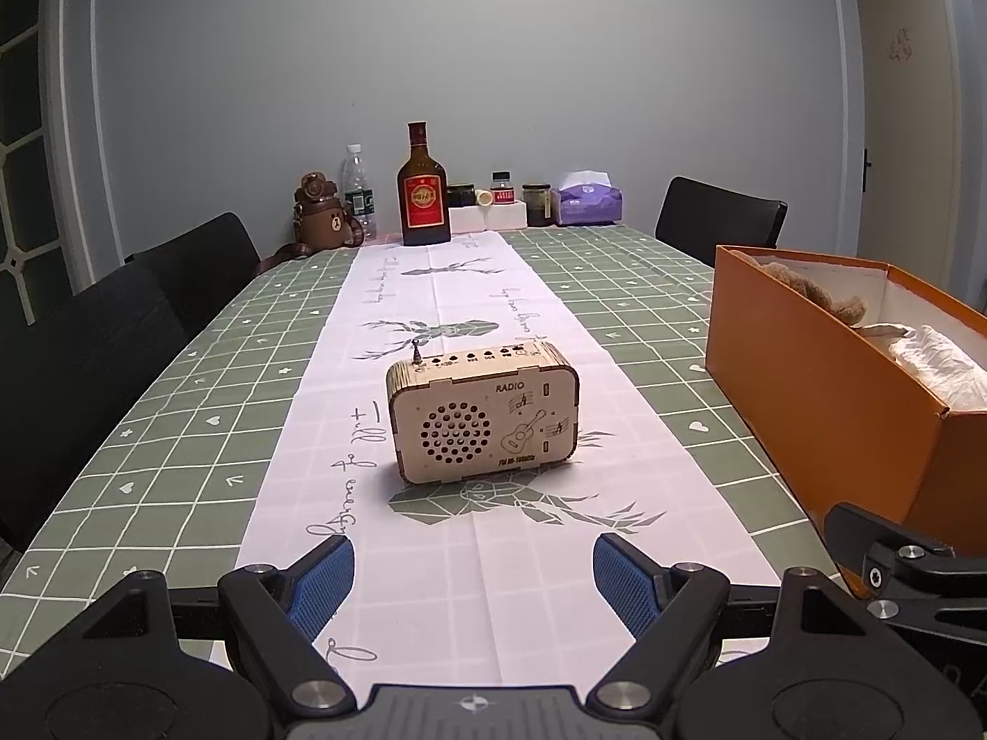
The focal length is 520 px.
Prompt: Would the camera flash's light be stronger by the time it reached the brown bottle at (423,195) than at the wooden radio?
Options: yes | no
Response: no

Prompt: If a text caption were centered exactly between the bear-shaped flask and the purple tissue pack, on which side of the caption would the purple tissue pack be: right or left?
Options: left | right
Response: right

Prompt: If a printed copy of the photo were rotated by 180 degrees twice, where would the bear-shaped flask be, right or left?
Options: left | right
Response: left

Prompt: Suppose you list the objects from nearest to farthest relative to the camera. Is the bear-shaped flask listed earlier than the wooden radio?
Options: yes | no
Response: no

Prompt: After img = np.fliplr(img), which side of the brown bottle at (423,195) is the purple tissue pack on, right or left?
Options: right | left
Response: left

